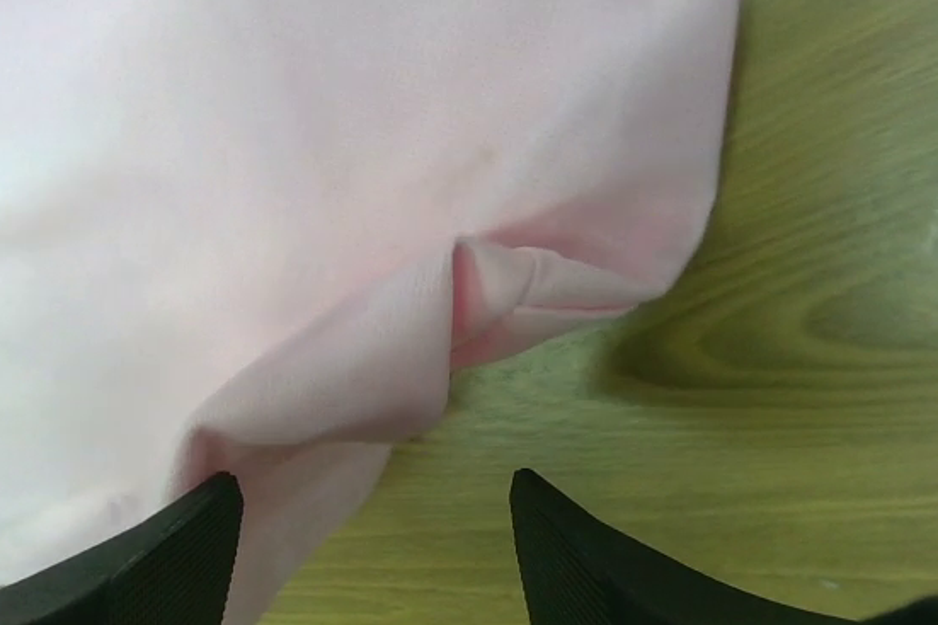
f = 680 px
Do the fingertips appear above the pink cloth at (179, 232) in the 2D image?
No.
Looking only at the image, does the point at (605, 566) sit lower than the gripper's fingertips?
Yes.
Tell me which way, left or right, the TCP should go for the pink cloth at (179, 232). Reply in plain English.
To center on the pink cloth at (179, 232), the arm must translate left.
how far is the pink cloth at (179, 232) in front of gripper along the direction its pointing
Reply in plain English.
Moving straight along its axis, the tool tip reaches the level of the pink cloth at (179, 232) after 8.7 cm.
